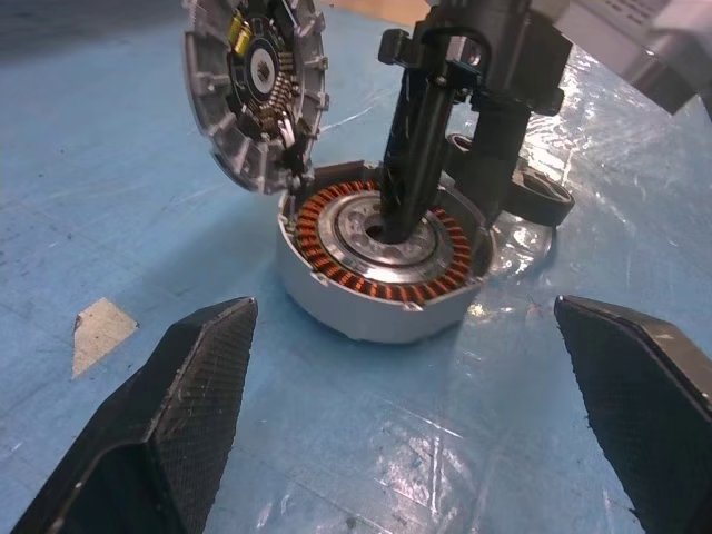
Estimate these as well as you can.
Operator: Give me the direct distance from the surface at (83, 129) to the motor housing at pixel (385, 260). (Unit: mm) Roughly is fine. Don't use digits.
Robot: two hundred thirty-one millimetres
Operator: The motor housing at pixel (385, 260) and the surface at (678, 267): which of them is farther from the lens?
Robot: the surface at (678, 267)
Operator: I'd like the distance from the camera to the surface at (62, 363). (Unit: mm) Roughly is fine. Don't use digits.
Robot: one hundred fifty-three millimetres
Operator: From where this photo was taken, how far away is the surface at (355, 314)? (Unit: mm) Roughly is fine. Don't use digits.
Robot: one hundred fifty-eight millimetres
